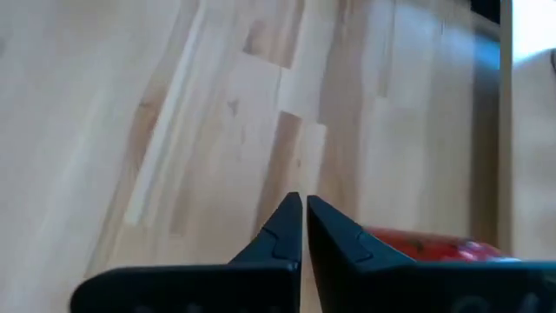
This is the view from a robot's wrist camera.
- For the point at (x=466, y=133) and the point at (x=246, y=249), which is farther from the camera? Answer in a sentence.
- The point at (x=466, y=133), it's more distant.
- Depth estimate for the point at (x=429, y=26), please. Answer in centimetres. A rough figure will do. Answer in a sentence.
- The point at (x=429, y=26) sits about 31 centimeters away.
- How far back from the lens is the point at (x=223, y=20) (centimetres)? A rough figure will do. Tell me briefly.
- 24 centimeters, roughly.
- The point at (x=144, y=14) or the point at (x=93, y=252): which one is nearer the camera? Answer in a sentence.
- The closer one is the point at (x=93, y=252).
